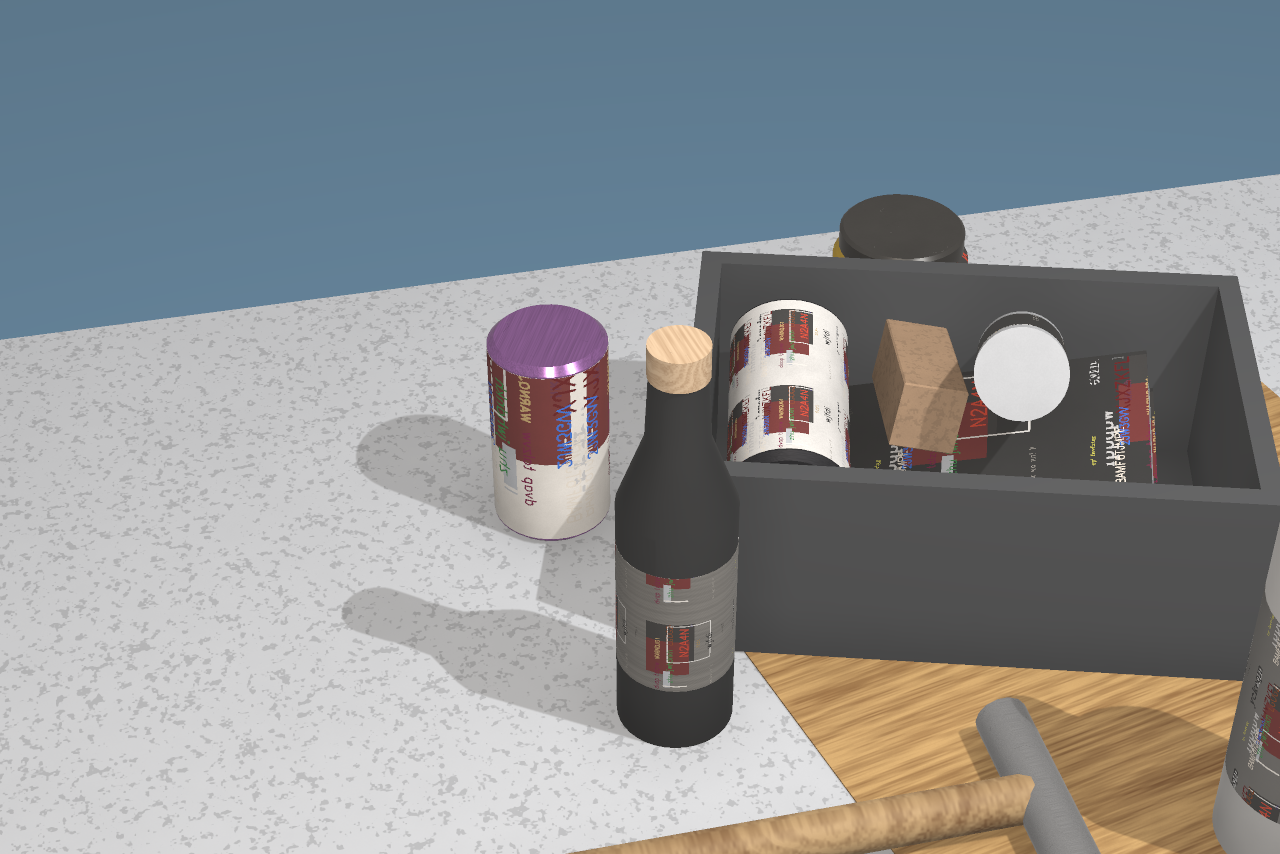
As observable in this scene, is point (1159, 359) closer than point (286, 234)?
Yes

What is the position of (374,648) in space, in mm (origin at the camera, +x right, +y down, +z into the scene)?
(-141, 118, 1187)

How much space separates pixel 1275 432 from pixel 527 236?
178.4 centimetres

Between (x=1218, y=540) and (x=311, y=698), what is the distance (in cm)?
46.8

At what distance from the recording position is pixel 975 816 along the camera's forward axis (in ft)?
3.499

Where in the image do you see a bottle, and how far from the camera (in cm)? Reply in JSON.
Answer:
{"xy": [676, 556], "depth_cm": 105.0}

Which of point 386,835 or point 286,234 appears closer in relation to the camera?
point 386,835

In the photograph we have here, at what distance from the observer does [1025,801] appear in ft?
3.513

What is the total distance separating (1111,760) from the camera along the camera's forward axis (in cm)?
112.1

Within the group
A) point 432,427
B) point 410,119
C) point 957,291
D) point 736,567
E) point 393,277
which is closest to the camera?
point 736,567

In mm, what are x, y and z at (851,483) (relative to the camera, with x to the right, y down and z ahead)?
(105, 28, 1106)

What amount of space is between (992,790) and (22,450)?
2.005 feet

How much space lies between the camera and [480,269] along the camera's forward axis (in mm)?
2952

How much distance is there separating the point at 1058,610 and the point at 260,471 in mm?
470

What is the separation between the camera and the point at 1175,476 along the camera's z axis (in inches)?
50.92

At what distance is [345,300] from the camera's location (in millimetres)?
1441

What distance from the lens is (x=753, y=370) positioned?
120.7cm

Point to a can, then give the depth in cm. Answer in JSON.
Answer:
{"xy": [789, 386], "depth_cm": 118.9}

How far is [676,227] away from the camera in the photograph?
3.031m
